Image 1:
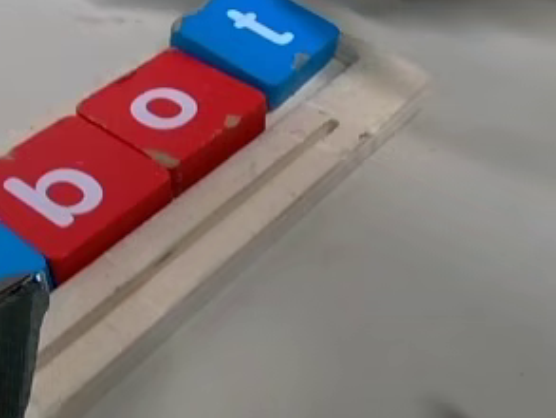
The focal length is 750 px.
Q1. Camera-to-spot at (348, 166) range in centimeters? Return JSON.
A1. {"answer_cm": 16.4}

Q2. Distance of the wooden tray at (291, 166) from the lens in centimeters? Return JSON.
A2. {"answer_cm": 15.9}

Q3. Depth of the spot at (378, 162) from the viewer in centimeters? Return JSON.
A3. {"answer_cm": 16.6}

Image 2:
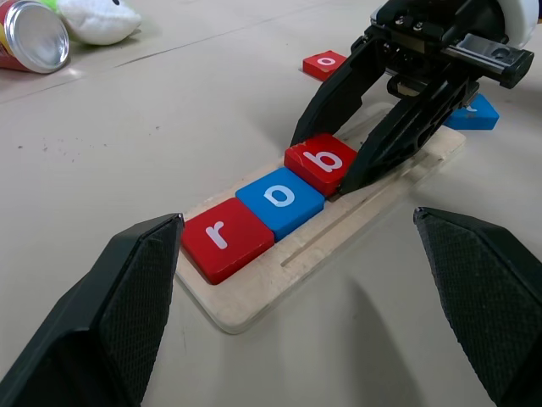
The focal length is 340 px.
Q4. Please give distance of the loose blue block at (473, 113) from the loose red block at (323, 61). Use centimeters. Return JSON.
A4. {"answer_cm": 11.4}

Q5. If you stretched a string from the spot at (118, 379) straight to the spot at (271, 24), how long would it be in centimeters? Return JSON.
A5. {"answer_cm": 35.7}

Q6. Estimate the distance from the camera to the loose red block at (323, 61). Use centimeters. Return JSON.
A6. {"answer_cm": 25.7}

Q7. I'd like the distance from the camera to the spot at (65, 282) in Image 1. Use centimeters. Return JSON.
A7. {"answer_cm": 13.3}

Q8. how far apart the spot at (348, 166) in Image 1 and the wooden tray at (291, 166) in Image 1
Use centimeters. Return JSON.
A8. {"answer_cm": 1.3}

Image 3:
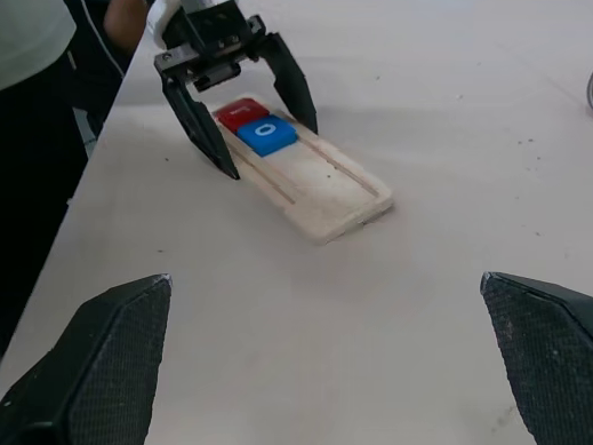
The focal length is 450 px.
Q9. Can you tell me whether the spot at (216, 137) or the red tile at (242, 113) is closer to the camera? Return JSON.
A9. {"answer": "spot at (216, 137)"}

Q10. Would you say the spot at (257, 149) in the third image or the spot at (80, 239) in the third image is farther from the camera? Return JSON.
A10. {"answer": "spot at (257, 149) in the third image"}

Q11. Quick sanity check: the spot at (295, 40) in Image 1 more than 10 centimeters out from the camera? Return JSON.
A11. {"answer": true}

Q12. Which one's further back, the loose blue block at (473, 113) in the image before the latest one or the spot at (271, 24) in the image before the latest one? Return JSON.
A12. {"answer": "spot at (271, 24) in the image before the latest one"}

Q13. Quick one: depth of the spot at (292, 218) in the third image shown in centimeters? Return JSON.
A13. {"answer_cm": 24.8}

